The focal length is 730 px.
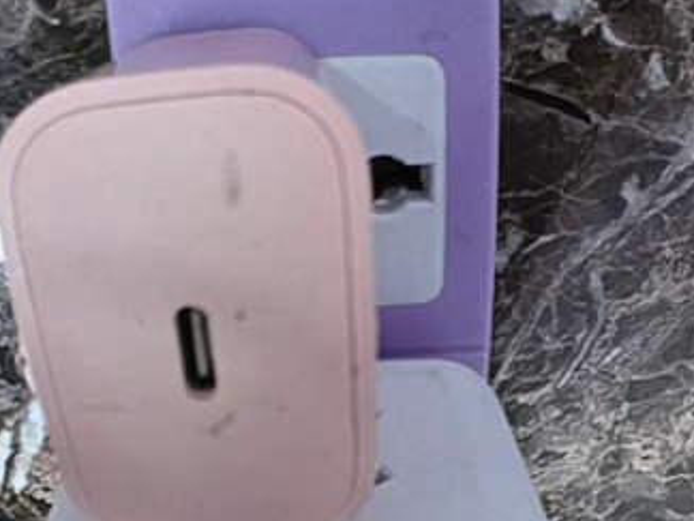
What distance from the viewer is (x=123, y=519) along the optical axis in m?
0.06

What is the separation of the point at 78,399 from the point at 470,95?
0.06 m

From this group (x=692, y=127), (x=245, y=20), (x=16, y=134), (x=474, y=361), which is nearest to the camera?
(x=16, y=134)

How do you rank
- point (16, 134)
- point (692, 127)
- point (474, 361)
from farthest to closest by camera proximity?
point (692, 127), point (474, 361), point (16, 134)

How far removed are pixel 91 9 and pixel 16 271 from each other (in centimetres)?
7.4

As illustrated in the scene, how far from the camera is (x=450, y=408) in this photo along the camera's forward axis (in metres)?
0.09

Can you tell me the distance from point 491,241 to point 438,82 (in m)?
0.02

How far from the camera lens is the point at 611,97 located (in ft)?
0.41

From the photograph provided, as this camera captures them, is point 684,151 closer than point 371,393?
No

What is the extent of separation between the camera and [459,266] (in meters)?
0.10

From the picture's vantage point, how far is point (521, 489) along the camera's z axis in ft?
0.25

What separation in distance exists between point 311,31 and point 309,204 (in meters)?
0.04

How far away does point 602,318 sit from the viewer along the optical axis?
0.14 metres

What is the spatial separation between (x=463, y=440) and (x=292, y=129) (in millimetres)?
48

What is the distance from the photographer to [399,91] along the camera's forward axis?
0.09 metres

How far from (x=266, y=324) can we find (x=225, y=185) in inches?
0.43

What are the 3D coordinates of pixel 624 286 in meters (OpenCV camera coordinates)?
(0.055, 0.004, 0.138)

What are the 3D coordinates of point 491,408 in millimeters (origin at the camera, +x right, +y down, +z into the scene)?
(19, 19, 92)

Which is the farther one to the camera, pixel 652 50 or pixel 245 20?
pixel 652 50

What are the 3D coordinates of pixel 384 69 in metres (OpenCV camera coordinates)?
(0.005, -0.024, 0.089)

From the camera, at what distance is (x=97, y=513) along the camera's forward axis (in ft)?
0.20

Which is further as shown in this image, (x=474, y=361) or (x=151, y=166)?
(x=474, y=361)

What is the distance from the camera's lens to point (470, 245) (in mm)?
99
